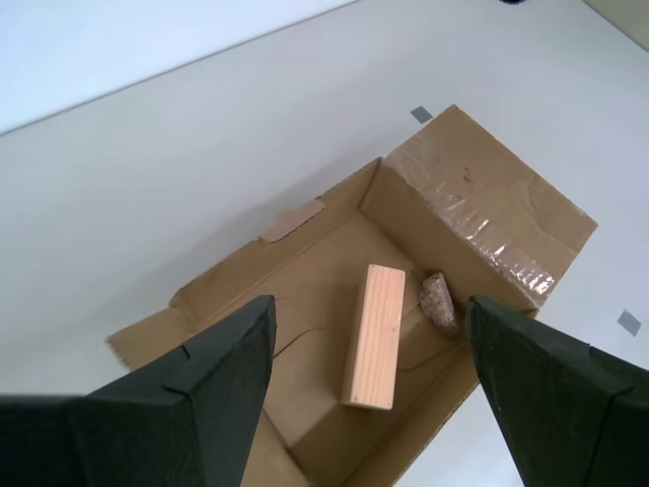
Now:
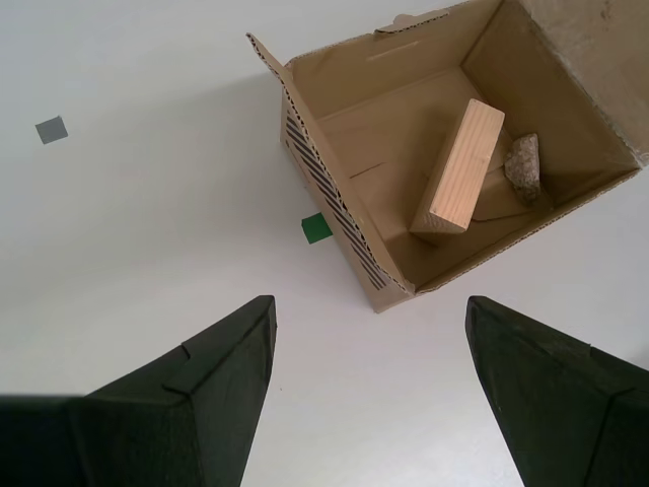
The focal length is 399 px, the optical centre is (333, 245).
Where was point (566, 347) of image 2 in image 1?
on the gripper
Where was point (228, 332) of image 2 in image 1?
on the gripper
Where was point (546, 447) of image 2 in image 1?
on the gripper
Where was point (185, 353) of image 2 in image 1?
on the gripper
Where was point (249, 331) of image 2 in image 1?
on the gripper
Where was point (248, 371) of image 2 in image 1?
on the gripper
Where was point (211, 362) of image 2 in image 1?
on the gripper
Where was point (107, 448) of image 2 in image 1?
on the gripper
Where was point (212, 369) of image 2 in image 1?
on the gripper
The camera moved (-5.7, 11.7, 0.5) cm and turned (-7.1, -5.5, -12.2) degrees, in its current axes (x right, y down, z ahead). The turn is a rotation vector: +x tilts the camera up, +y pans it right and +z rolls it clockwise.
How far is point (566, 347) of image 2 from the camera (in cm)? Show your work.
Same point in image 1: it moves with the camera, so can't triangulate
Depth: about 7.2 cm
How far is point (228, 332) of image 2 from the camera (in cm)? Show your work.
Same point in image 1: it moves with the camera, so can't triangulate
Depth: about 8.0 cm
